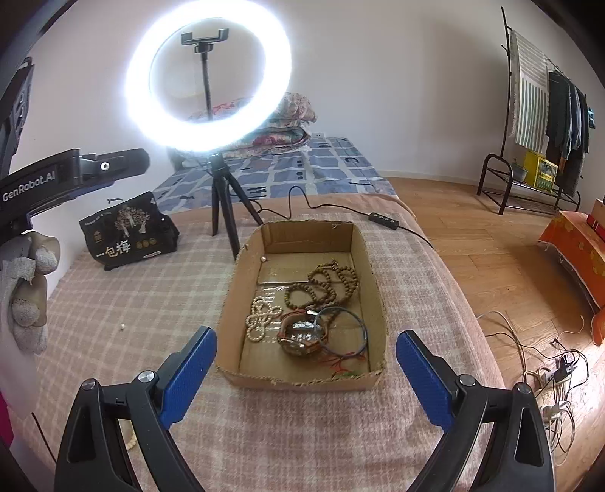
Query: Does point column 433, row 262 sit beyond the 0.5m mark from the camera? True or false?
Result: false
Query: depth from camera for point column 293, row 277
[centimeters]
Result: ~36.5cm
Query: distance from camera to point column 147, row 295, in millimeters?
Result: ~359mm
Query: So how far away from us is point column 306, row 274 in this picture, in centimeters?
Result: ~36.8cm
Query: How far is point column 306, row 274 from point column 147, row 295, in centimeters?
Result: ~29.6cm
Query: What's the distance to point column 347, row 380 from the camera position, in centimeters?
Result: ~18.7cm
